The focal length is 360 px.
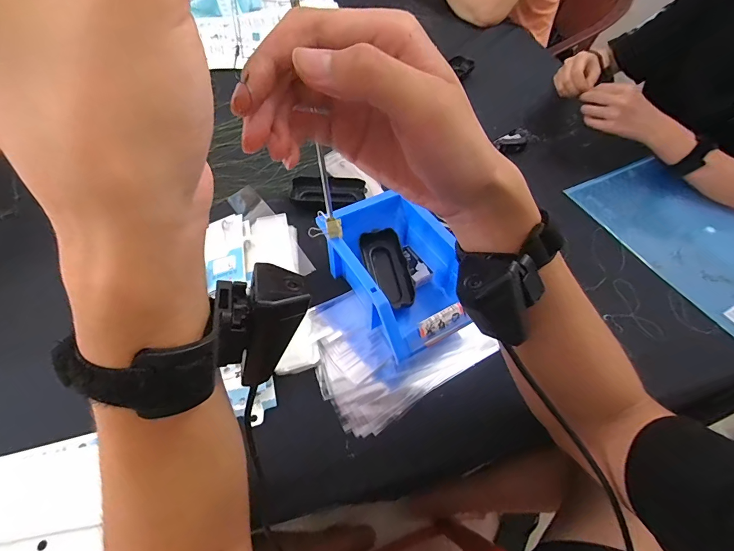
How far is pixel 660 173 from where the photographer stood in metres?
0.628

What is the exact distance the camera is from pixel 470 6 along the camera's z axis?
41.58 inches

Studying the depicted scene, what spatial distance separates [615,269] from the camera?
0.515 metres

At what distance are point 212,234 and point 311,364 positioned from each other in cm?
22.2

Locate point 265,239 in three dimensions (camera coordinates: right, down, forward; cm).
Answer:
(-13.6, -4.8, 48.1)

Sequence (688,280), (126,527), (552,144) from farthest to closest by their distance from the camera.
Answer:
(552,144), (688,280), (126,527)

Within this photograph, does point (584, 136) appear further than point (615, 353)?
Yes

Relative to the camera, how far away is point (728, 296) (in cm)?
50.5

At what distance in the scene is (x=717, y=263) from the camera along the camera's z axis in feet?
1.778

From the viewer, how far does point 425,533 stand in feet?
2.649

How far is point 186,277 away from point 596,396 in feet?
1.036

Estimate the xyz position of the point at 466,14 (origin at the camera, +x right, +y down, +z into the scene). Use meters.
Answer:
(0.291, -0.766, 1.057)

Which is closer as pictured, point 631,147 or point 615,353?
point 615,353

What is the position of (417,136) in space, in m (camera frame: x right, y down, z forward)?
(0.023, -0.064, 0.166)

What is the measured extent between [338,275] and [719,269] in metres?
0.565

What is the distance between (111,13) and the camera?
8.6 cm

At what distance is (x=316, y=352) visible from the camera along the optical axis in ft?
1.331

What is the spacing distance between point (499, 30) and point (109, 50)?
3.718ft

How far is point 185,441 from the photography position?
0.589ft

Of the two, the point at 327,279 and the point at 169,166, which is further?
the point at 327,279

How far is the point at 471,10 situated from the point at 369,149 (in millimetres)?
1130

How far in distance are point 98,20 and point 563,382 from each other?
0.340m

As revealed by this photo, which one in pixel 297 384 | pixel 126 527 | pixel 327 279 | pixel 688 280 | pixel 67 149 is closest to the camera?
pixel 67 149
